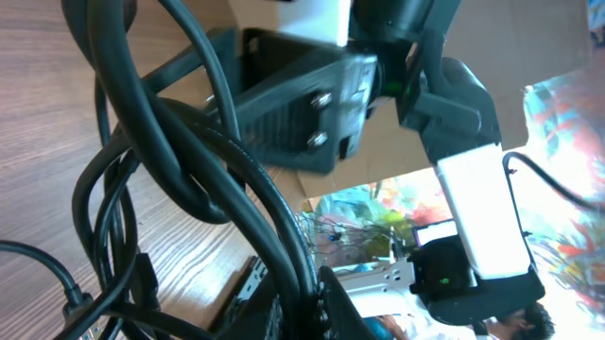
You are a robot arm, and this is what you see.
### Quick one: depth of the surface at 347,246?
It's about 265.8 centimetres away.

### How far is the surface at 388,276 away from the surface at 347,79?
Best guess: 34.2 centimetres.

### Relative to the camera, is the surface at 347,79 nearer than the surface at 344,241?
yes

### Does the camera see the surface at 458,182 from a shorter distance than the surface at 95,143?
yes

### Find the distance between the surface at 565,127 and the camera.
Roughly 202.2 centimetres from the viewpoint.

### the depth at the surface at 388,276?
41.7 centimetres or so.

